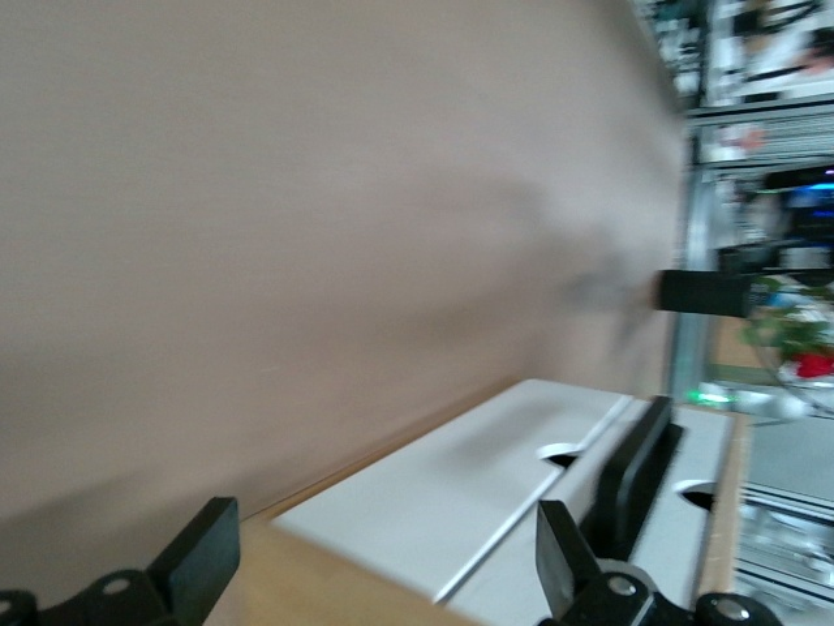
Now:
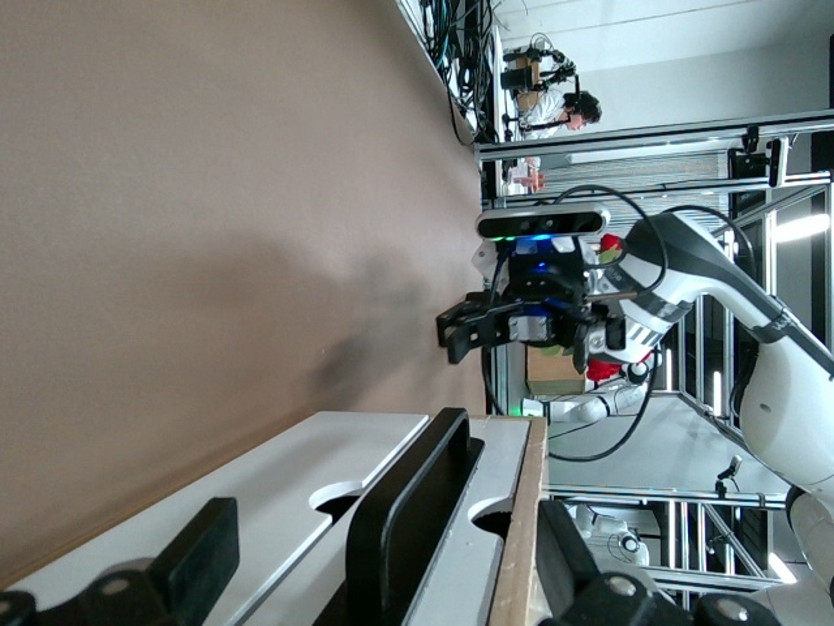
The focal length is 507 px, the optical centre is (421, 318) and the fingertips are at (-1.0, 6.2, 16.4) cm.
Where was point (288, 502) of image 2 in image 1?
[521, 453]
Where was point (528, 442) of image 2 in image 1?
[730, 437]
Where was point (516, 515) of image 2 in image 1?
[720, 498]
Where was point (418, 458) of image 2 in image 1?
[640, 435]
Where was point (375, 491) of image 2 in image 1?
[615, 456]
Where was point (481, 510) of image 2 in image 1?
[686, 487]
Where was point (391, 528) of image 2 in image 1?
[630, 487]
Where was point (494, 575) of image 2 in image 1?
[701, 539]
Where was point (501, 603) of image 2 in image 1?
[710, 559]
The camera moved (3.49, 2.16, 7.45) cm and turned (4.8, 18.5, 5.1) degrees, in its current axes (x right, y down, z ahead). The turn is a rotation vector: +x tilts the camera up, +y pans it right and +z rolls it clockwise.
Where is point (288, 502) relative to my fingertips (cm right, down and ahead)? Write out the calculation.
In image 1: (521, 453)
Lens distortion: small
With the camera's turn undone = (521, 453) rotated by (-4.8, -18.5, -5.1) degrees = (370, 495)
Shift in x = 370 - 288 = 82 px
Pixels from centre = 370 - 421 = -51 px
Depth = (focal length × move right - pixels from centre × move ahead) / shift = (507 × 3.49 - (-51) × 7.45) / 82 = (1769.43 - (-379.95)) / 82 = 2149.38 / 82 = 26.2 cm
Right of the camera = (x - centre x) × depth / focal length = (288 - 421) × 26.2 / 507 = -6.9 cm
Down from the camera = (y - centre y) × depth / focal length = (502 - 318) × 26.2 / 507 = 9.5 cm
From the fingertips = (right, down, depth) - fingertips = (-6.9, 9.5, 26.2) - (-1.0, 6.2, 16.4) = (-5.9, 3.3, 9.8) cm
Between the fingers? no
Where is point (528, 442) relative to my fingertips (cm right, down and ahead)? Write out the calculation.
In image 1: (730, 437)
Lens distortion: small, but there's too little parallax to triangulate reliably
Depth by eye ≈ 33.5 cm
Right of the camera = (x - centre x) × depth / focal length = (528 - 421) × 33.5 / 507 = 7.1 cm
Down from the camera = (y - centre y) × depth / focal length = (442 - 318) × 33.5 / 507 = 8.2 cm
From the fingertips = (right, down, depth) - fingertips = (7.1, 8.2, 33.5) - (-1.0, 6.2, 16.4) = (8.1, 2.0, 17.1) cm
Between the fingers? no
